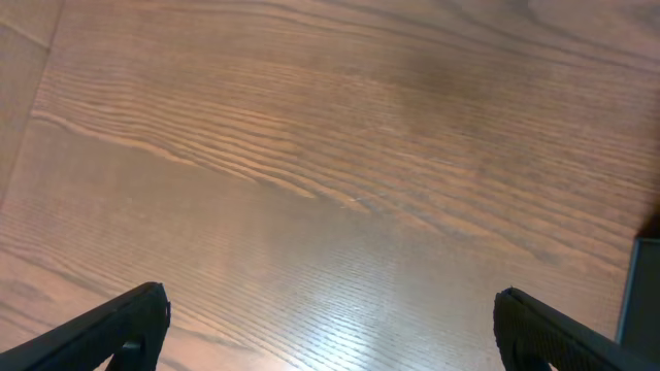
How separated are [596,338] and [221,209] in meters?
0.380

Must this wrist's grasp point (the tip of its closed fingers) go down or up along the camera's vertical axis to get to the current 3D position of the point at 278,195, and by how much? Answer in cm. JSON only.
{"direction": "up", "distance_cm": 2.3}

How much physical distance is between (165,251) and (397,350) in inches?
11.58

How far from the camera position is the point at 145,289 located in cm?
8.7

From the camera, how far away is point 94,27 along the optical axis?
1.548 ft

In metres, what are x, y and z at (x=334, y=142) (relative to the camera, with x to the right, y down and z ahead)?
(0.002, -0.048, 0.373)

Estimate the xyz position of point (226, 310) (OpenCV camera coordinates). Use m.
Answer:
(-0.123, 0.144, 0.385)

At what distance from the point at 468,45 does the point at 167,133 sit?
37.0cm

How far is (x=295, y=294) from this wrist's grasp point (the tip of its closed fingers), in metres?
0.288

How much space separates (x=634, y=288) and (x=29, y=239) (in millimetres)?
714

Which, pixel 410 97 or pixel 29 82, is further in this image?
pixel 29 82

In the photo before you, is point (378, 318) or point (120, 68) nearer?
point (378, 318)

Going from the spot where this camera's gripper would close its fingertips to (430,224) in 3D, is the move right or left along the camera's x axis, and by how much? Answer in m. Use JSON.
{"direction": "right", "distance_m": 0.101}

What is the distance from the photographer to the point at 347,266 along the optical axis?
357 mm

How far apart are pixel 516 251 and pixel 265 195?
267 mm

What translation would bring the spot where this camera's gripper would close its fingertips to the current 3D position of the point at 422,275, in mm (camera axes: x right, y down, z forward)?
(92, 57, 243)

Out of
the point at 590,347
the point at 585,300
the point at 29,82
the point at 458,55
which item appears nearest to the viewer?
the point at 590,347

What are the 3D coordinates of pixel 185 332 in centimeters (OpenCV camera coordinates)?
(-17.5, 17.4, 39.5)

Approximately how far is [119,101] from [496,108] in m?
0.469

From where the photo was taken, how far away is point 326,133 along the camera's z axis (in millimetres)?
376

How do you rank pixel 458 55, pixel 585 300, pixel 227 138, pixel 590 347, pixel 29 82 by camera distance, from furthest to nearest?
pixel 29 82 → pixel 227 138 → pixel 458 55 → pixel 585 300 → pixel 590 347

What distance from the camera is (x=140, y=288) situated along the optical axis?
3.40 inches

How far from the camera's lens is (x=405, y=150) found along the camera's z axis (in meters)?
0.354

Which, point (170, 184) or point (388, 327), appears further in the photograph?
point (170, 184)

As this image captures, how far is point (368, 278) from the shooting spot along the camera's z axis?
0.350m

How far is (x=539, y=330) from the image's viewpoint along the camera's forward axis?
7.5 cm

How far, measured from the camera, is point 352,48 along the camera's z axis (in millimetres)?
378
